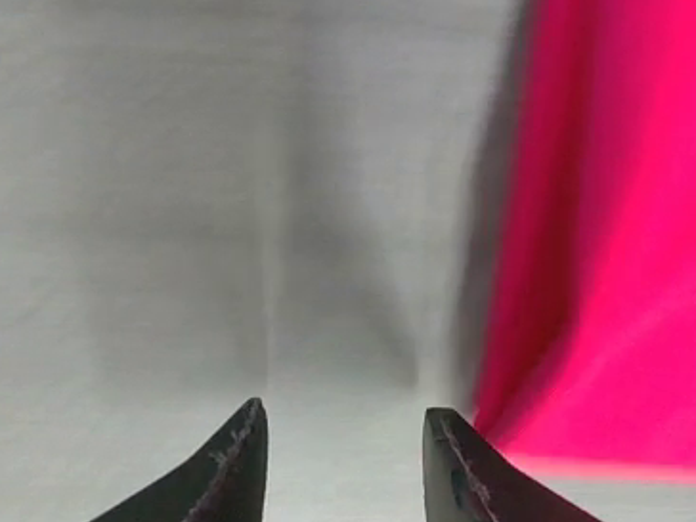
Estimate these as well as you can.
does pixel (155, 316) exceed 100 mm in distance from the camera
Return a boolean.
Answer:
True
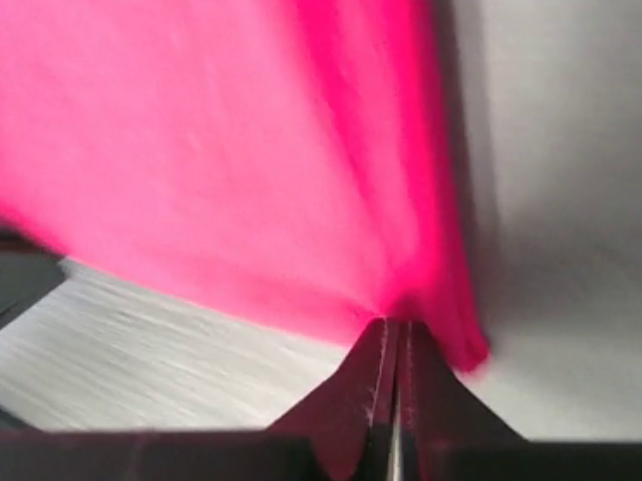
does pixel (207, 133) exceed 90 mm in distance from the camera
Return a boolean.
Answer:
True
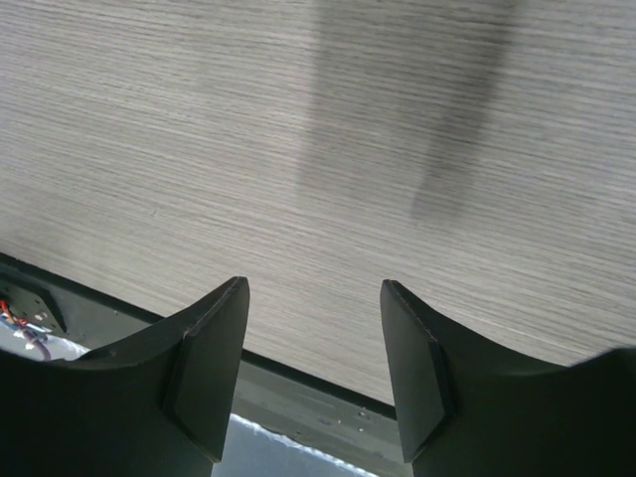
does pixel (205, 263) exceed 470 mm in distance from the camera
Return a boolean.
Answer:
False
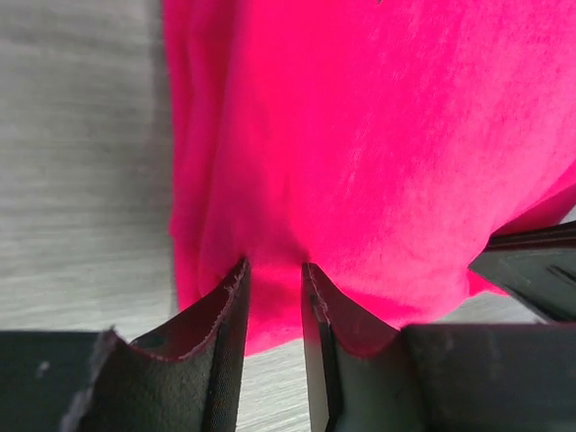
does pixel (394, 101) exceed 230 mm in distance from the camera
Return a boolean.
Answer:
False
